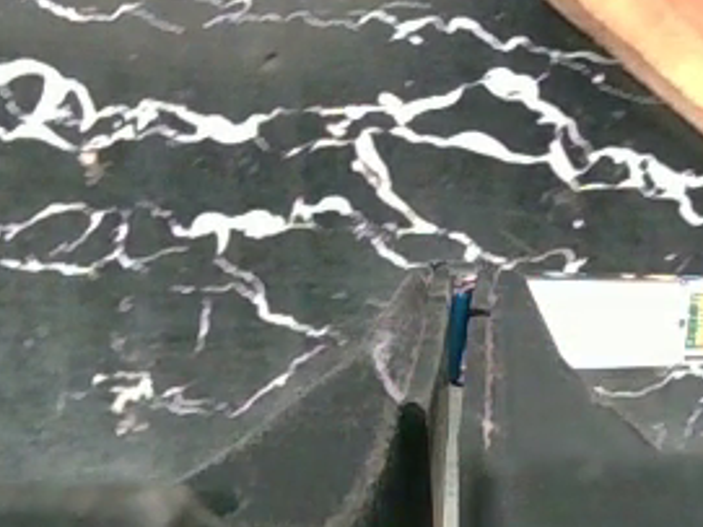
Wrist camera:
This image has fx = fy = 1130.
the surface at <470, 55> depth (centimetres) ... 41.5
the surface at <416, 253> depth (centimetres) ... 39.1
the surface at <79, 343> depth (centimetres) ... 35.5
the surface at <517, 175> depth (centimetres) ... 40.9
